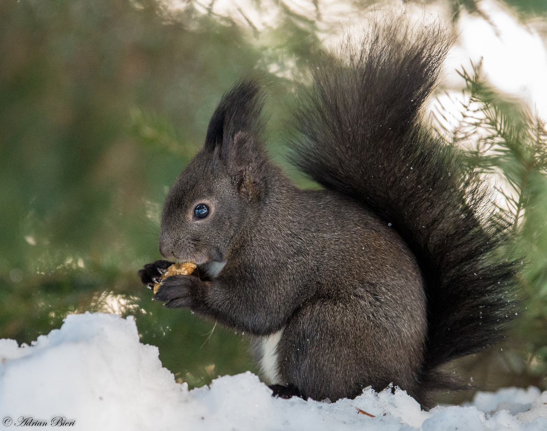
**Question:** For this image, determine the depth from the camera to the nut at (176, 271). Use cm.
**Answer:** 34.2 cm

